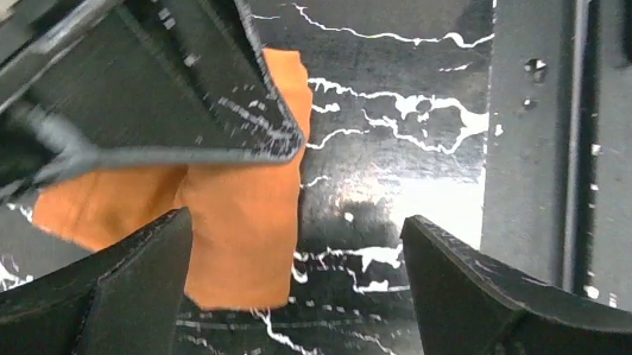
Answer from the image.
<question>Is the brown fabric at pixel (x=244, y=207) rightward of where the gripper currently is?
[A] Yes
[B] No</question>
<answer>[B] No</answer>
